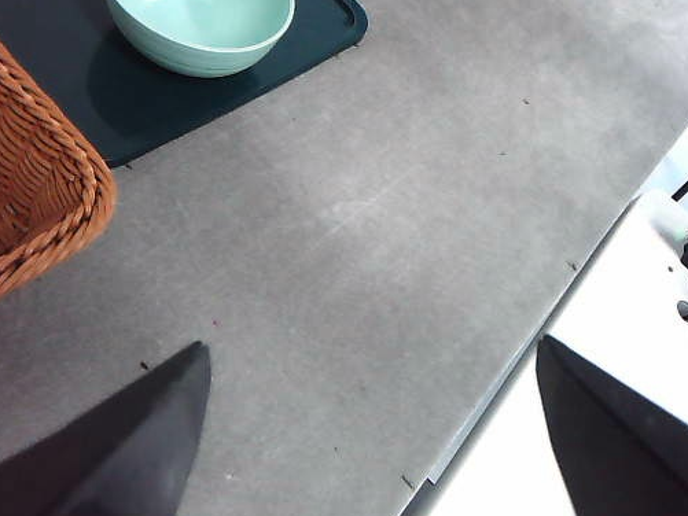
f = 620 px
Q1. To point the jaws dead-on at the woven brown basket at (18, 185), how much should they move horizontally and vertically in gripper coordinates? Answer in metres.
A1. 0.186 left, 0.033 down

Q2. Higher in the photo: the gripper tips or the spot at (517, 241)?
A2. the spot at (517, 241)

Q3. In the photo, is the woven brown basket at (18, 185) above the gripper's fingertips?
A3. yes

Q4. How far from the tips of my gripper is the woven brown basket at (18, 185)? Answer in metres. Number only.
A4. 0.278

